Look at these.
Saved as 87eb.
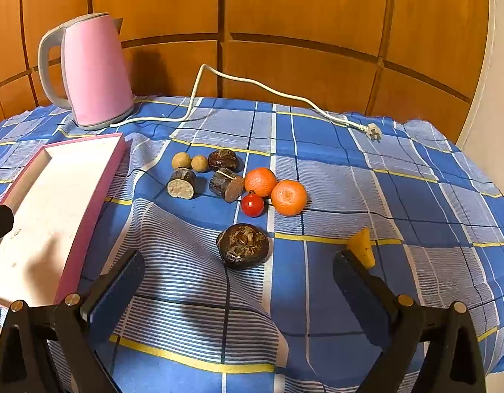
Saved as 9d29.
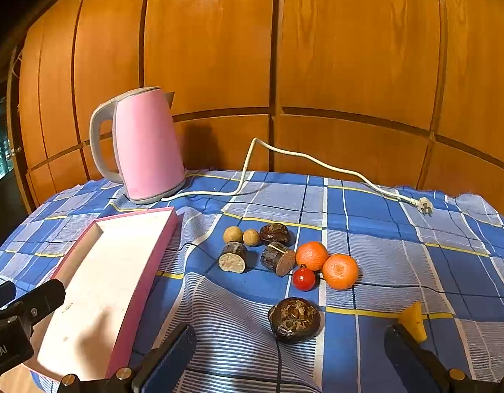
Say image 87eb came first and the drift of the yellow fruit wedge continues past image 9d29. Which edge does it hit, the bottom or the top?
the bottom
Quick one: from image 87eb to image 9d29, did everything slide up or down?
down
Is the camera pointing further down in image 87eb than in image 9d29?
yes
